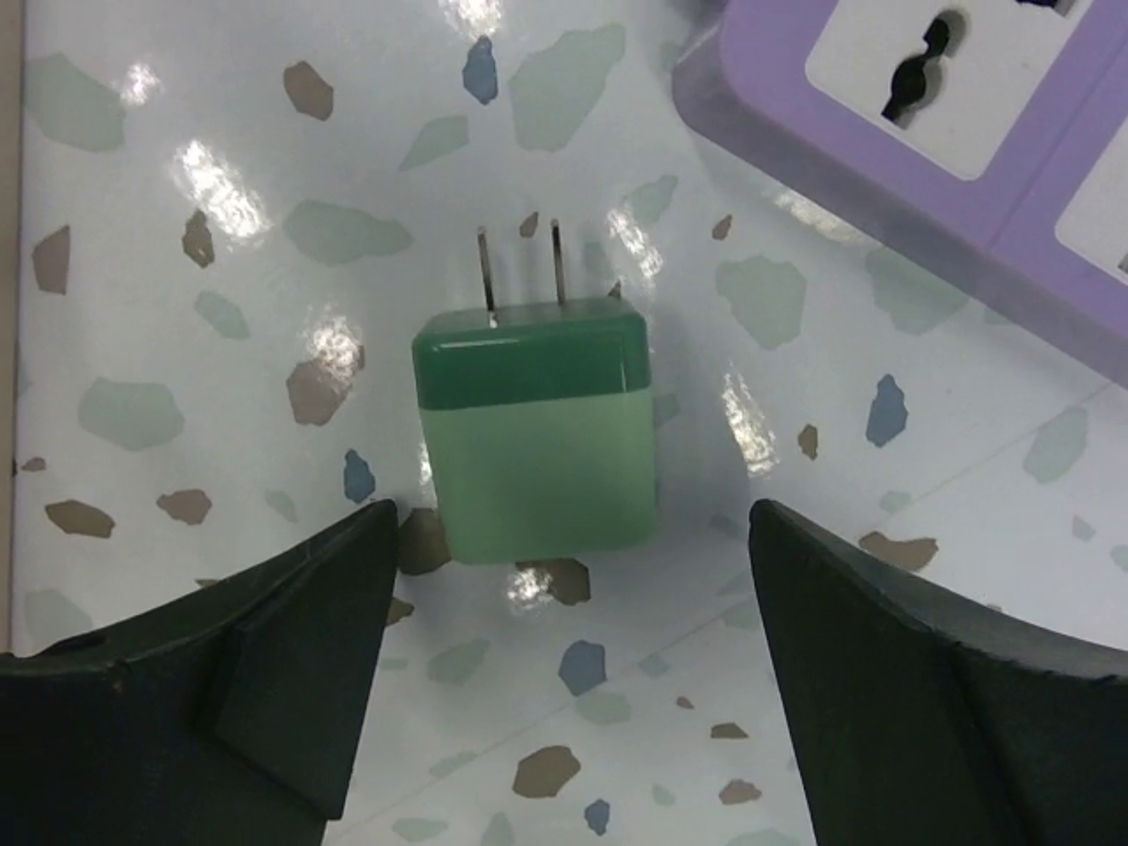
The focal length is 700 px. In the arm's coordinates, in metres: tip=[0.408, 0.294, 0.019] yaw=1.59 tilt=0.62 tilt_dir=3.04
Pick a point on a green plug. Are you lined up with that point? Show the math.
Green plug: at (538, 423)
Where the gripper would land if lowered vertically: (571, 516)
Offset right in the image ≈ -0.006 m
Offset up in the image ≈ 0.027 m
Image right, in the arm's axes = (cos(yaw), sin(yaw)) = (cos(1.59), sin(1.59)) = (-0.019, 1.000)
Image up, in the arm's axes = (-sin(yaw), cos(yaw)) = (-1.000, -0.019)
Move = offset right × image right + offset up × image up = -0.006 × (-0.019, 1.000) + 0.027 × (-1.000, -0.019) = (-0.027, -0.007) m
Target = tip + move = (0.408, 0.294) + (-0.027, -0.007) = (0.381, 0.287) m
Length of the move = √((-0.027)² + (-0.007)²) = 0.028 m
Lined up (within 0.02 m)? 0.028 ≥ 0.02, so no
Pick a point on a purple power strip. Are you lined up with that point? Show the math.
Purple power strip: at (952, 124)
Where the gripper would land if lowered vertically: (571, 516)
Offset right in the image ≈ 0.057 m
Offset up in the image ≈ 0.075 m
Image right, in the arm's axes = (cos(yaw), sin(yaw)) = (cos(1.59), sin(1.59)) = (-0.019, 1.000)
Image up, in the arm's axes = (-sin(yaw), cos(yaw)) = (-1.000, -0.019)
Move = offset right × image right + offset up × image up = 0.057 × (-0.019, 1.000) + 0.075 × (-1.000, -0.019) = (-0.076, 0.056) m
Target = tip + move = (0.408, 0.294) + (-0.076, 0.056) = (0.332, 0.350) m
Length of the move = √((-0.076)² + 0.056²) = 0.094 m
Lined up (within 0.02 m)? 0.094 ≥ 0.02, so no
